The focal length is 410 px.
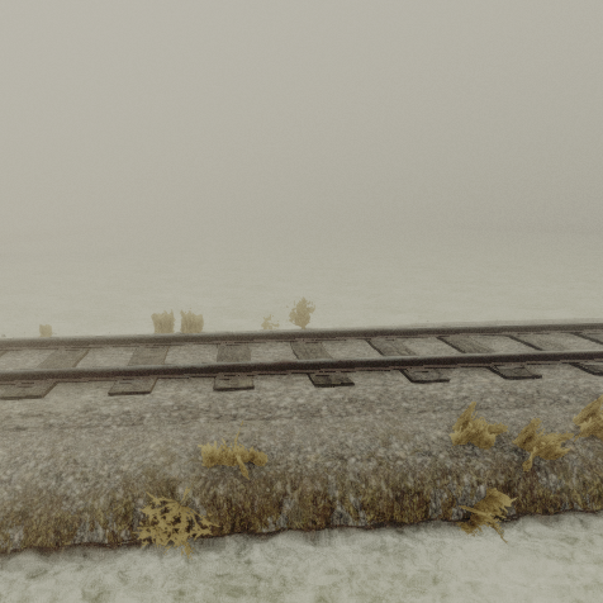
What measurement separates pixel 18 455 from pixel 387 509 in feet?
13.1

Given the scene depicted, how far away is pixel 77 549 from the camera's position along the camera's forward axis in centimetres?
359

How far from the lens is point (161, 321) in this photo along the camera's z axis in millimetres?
8788

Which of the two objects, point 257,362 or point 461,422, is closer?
point 461,422

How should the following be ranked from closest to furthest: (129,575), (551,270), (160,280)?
(129,575) < (160,280) < (551,270)

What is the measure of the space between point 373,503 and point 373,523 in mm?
196

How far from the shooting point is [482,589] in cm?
404

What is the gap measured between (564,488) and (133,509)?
4.56 m

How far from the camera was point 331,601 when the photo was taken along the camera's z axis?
12.4 feet

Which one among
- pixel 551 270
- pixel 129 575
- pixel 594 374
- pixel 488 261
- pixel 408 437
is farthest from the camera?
pixel 488 261

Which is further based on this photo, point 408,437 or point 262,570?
point 408,437

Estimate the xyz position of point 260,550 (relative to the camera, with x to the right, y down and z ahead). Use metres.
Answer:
(-0.42, 2.48, 3.86)

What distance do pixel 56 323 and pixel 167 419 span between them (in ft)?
34.8

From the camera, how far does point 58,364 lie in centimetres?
605

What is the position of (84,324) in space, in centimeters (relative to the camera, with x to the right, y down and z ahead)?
(-740, 81, 1307)

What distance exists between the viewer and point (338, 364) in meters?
6.16

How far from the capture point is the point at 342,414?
5211mm

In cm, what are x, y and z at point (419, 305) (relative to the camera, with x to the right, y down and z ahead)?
(468, 23, 1690)

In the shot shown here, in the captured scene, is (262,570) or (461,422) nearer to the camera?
(262,570)

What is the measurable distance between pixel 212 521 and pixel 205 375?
2.27 meters
